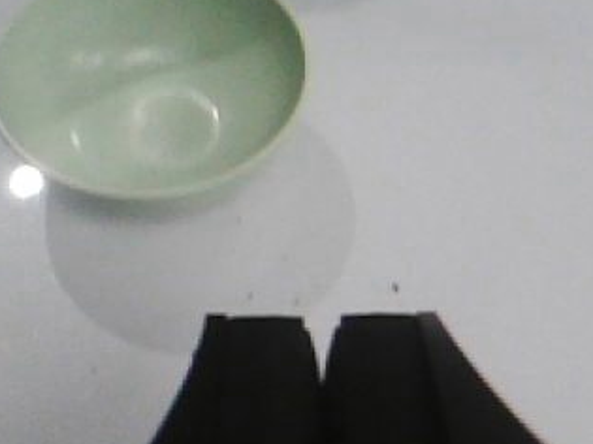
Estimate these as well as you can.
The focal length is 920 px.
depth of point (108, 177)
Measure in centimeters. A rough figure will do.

About 43 cm.

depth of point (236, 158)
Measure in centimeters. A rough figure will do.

About 44 cm.

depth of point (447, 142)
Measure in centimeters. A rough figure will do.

About 45 cm.

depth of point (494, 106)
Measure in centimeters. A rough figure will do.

About 47 cm.

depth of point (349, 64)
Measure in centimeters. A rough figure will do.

About 47 cm.

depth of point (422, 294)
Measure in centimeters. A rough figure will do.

About 41 cm.

